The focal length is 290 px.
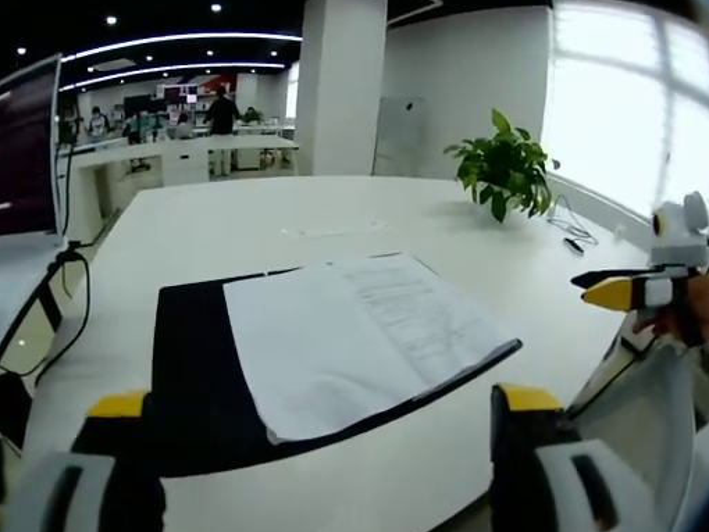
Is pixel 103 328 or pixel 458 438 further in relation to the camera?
pixel 103 328

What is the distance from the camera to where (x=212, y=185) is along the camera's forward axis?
0.973 m

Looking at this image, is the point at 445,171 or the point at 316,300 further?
the point at 445,171

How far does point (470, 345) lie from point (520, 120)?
2670mm

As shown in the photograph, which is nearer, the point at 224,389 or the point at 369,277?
the point at 224,389

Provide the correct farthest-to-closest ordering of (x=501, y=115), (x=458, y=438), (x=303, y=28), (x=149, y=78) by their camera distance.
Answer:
(x=149, y=78)
(x=303, y=28)
(x=501, y=115)
(x=458, y=438)

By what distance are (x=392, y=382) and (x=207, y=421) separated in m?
0.201

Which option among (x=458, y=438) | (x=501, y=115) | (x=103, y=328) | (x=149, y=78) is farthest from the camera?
(x=149, y=78)

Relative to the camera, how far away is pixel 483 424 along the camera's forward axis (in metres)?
0.271

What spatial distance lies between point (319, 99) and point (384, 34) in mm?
1118

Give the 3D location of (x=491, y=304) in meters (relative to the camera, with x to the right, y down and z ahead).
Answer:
(0.248, 0.070, 0.485)

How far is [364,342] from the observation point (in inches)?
14.29

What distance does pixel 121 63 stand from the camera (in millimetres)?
3344

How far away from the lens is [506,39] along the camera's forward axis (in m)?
1.944

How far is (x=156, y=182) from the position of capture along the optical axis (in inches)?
139.17

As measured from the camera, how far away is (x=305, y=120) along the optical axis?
9.205 feet

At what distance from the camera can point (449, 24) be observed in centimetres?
243.6

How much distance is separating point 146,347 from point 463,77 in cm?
342.5

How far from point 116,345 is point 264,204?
0.612 metres

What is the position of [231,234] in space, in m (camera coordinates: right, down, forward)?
(-0.276, -0.072, 0.616)

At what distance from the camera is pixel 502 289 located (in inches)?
21.22

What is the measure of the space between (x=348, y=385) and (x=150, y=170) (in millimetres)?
5759

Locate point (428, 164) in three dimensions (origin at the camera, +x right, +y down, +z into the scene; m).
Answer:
(0.895, -1.183, 3.238)
